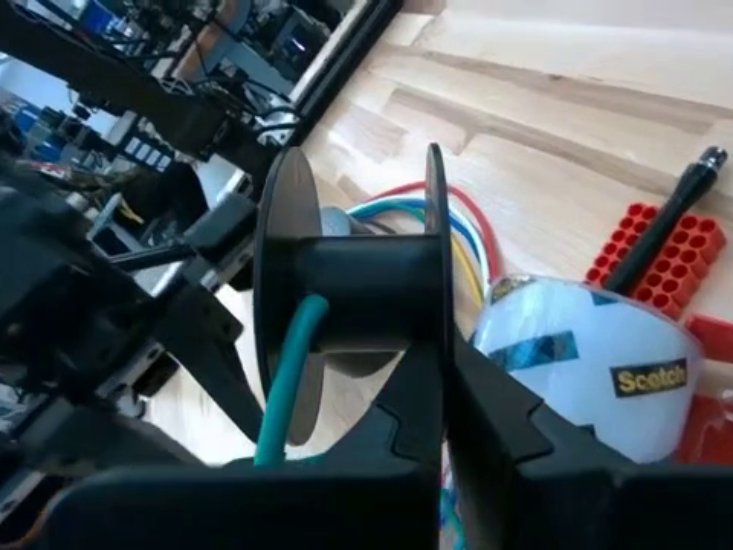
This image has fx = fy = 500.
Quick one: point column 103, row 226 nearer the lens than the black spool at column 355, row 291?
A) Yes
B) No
B
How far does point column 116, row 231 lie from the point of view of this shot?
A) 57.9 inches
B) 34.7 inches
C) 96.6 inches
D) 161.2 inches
C
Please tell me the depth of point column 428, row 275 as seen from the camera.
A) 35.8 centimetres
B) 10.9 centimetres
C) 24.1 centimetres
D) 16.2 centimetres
B
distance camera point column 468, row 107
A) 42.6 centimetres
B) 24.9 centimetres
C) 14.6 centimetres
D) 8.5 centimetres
A
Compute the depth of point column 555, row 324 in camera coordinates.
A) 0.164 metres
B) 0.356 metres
A
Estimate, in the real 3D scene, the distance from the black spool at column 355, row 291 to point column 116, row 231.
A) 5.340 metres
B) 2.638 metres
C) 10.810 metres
B
